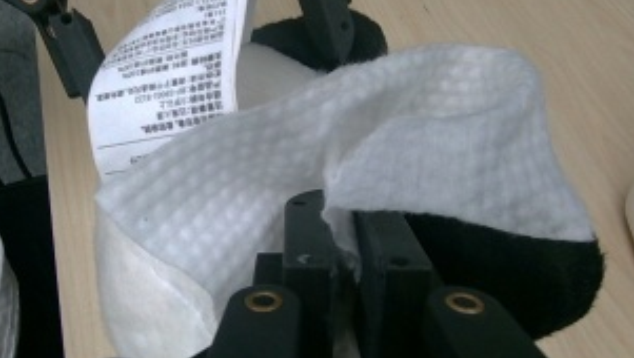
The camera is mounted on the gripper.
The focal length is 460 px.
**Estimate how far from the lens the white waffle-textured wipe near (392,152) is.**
0.10 metres

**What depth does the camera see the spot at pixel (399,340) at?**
0.08 metres

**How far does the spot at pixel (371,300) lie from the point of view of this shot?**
0.08 metres

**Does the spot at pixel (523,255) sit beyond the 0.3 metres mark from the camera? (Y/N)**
N

